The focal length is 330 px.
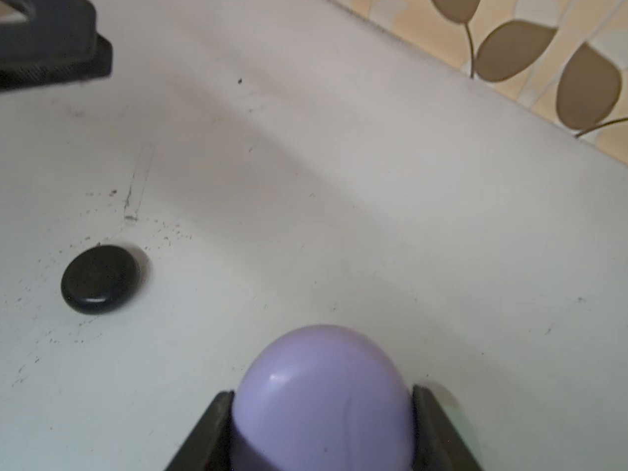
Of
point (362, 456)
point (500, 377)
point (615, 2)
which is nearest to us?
point (362, 456)

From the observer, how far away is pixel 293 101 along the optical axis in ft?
1.285

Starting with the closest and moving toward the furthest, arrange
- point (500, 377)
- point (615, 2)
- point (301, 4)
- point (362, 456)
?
point (362, 456)
point (500, 377)
point (615, 2)
point (301, 4)

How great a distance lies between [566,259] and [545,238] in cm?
2.5

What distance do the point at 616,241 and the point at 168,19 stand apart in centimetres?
59.3

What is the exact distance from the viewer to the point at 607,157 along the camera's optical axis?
0.408 metres

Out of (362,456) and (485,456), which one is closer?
(362,456)

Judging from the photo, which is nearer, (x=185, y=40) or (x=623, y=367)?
(x=623, y=367)

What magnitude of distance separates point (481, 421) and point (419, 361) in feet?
0.174

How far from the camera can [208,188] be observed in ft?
1.031

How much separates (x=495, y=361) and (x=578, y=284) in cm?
12.4

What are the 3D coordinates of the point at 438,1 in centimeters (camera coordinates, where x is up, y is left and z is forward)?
(31.3, -17.8, 45.9)

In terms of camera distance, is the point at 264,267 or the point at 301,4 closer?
the point at 264,267

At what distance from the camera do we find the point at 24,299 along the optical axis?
248 millimetres

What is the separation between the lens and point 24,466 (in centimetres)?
20.2

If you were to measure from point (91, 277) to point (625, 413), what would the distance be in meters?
0.404

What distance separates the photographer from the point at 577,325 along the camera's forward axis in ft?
0.939

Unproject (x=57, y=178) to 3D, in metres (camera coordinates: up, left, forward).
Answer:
(0.048, 0.227, 0.301)

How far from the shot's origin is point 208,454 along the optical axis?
6.8 centimetres

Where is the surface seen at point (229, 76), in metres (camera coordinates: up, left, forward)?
(0.183, 0.101, 0.402)

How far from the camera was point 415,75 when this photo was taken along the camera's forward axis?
17.72 inches

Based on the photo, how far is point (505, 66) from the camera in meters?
0.454
